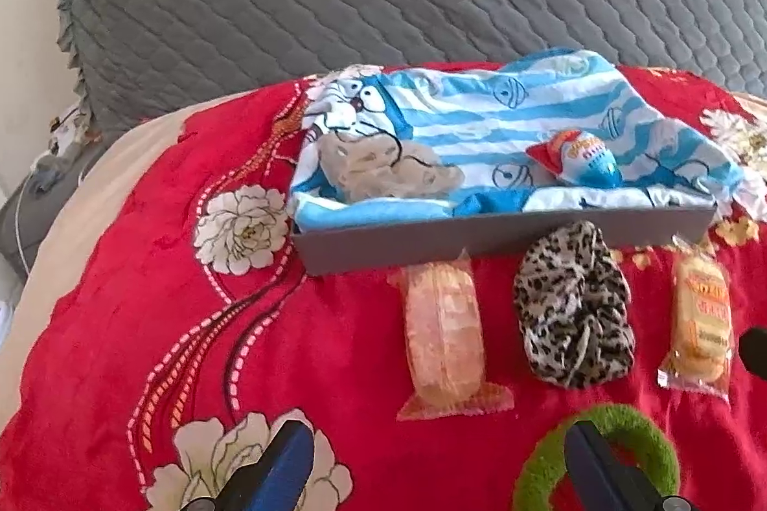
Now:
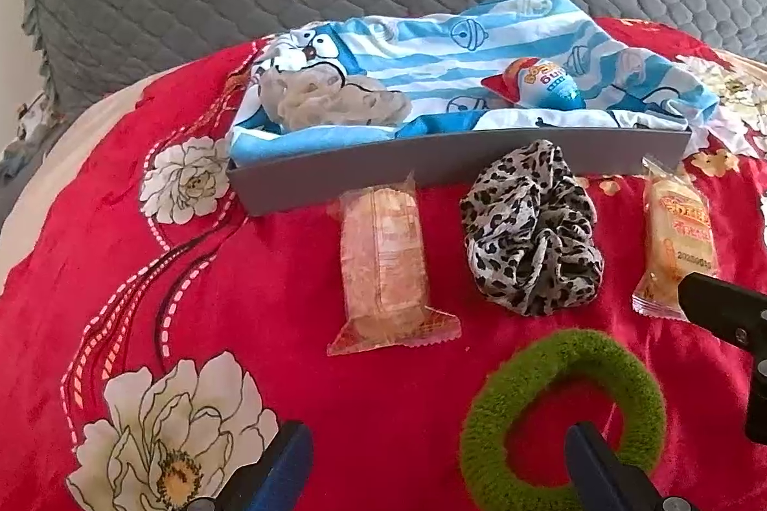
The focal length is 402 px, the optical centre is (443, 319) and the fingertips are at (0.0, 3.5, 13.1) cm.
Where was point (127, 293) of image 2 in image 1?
[191, 343]
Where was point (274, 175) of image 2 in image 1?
[339, 243]
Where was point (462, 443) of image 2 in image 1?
[515, 500]
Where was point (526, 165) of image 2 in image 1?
[571, 247]
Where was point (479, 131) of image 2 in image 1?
[529, 212]
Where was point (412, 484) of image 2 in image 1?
out of view
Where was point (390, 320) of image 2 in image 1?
[454, 393]
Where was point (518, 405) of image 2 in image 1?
[562, 470]
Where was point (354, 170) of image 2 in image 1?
[414, 242]
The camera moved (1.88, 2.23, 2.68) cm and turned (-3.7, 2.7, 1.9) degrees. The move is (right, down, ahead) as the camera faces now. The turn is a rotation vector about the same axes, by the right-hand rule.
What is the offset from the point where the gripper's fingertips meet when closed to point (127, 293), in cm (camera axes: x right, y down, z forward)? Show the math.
In image 1: (191, 343)
Lens distortion: too large to triangulate
Depth ≈ 18.4 cm
Right of the camera ≈ -18.8 cm
Down from the camera ≈ -1.6 cm
Offset = (right, down, depth) - fingertips = (-18.8, -1.6, 18.4) - (0.0, 3.5, 13.1) = (-18.8, -5.1, 5.3) cm
Between the fingers? no
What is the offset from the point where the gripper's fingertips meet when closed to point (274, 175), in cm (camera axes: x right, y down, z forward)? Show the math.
In image 1: (339, 243)
Lens distortion: too large to triangulate
Depth ≈ 20.5 cm
Right of the camera ≈ -9.6 cm
Down from the camera ≈ -8.2 cm
Offset = (right, down, depth) - fingertips = (-9.6, -8.2, 20.5) - (0.0, 3.5, 13.1) = (-9.6, -11.7, 7.4) cm
Between the fingers? no
